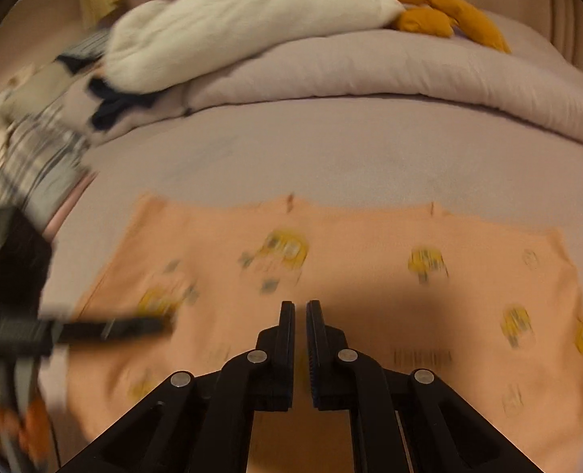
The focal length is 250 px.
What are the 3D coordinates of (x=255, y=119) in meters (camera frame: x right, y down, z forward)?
(-0.056, -0.179, 0.346)

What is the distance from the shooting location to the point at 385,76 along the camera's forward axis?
265 millimetres

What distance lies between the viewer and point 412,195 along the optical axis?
197 mm

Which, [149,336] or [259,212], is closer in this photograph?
[149,336]

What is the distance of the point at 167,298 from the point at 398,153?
0.254 m

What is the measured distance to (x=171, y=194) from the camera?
0.935 feet

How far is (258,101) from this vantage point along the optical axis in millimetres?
367

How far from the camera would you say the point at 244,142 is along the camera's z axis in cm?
31.0

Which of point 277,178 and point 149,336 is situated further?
point 277,178

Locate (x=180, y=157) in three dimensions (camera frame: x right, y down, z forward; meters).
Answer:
(-0.168, -0.120, 0.337)

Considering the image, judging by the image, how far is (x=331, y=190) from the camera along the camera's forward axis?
0.732ft

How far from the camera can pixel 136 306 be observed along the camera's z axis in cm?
15.6

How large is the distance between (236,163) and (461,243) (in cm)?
25.3

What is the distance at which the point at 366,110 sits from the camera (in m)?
0.291

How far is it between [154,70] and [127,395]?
403 millimetres

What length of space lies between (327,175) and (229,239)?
112mm

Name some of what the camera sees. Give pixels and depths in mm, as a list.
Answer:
- pale lilac bedsheet (340, 150): 254 mm
